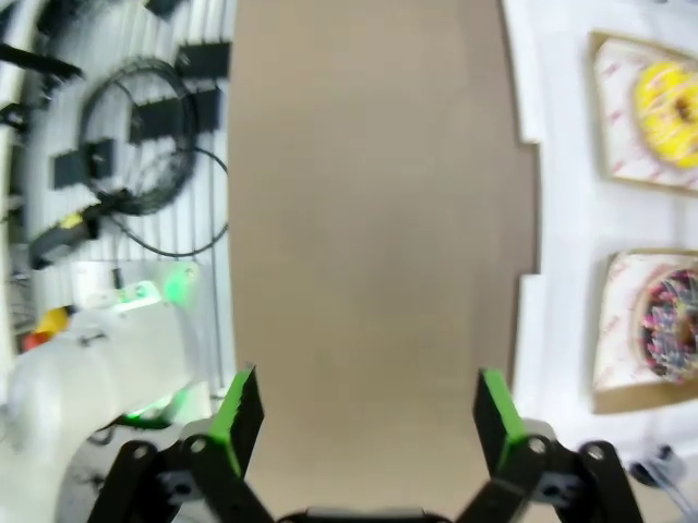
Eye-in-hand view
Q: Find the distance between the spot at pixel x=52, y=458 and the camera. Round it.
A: roughly 10 inches
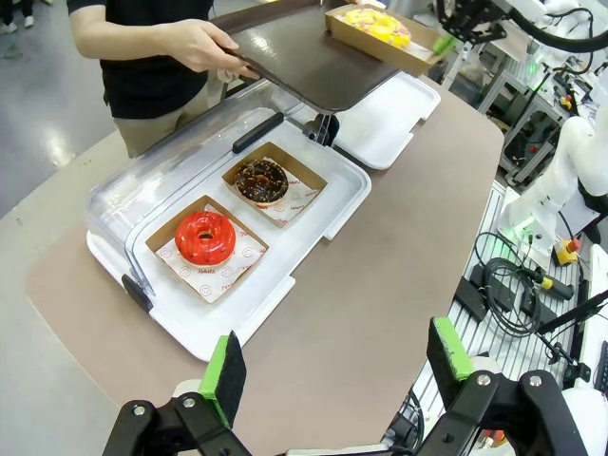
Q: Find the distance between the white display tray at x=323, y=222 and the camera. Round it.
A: roughly 23 inches
